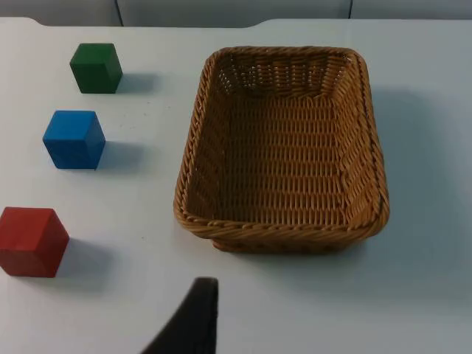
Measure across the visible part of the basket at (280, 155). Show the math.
True size ~ 19.7 cm
Edge pixels: (184, 150), (380, 150)
Size in the image = 380 - 184 = 196 px
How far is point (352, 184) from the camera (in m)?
0.474
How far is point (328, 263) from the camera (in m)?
0.441
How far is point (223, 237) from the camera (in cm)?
40.1
